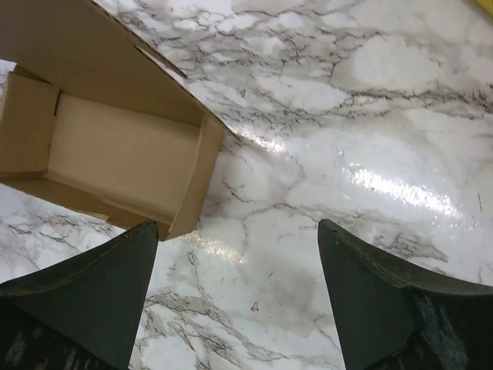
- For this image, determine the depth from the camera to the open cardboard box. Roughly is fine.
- 29 cm
